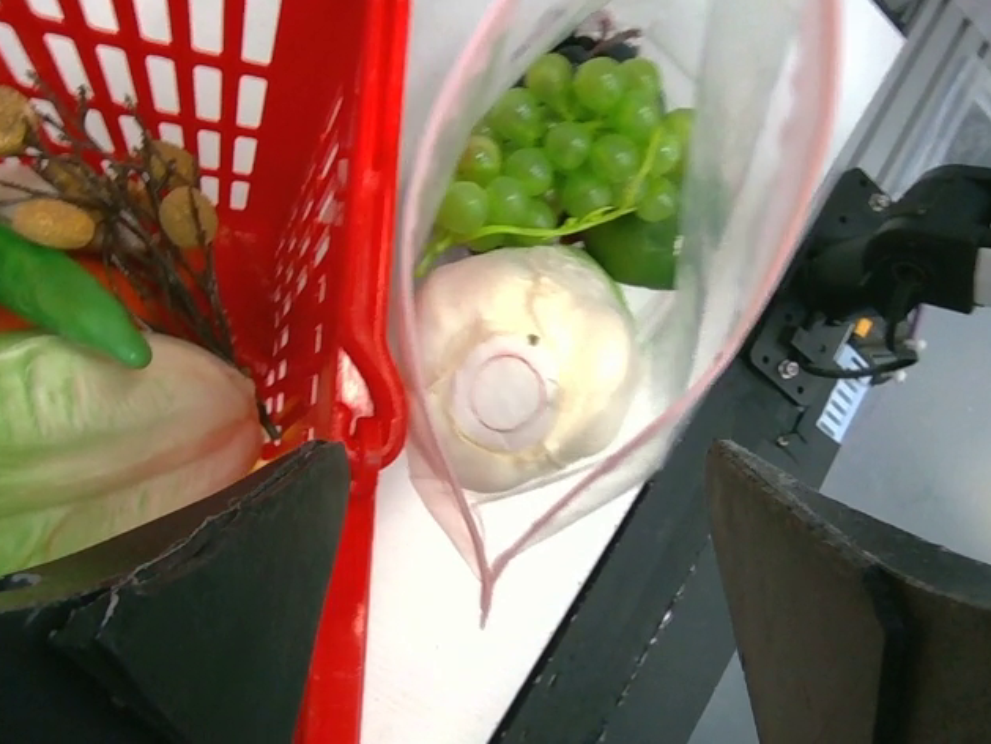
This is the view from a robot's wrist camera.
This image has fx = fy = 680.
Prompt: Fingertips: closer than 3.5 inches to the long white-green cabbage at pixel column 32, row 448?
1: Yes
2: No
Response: 2

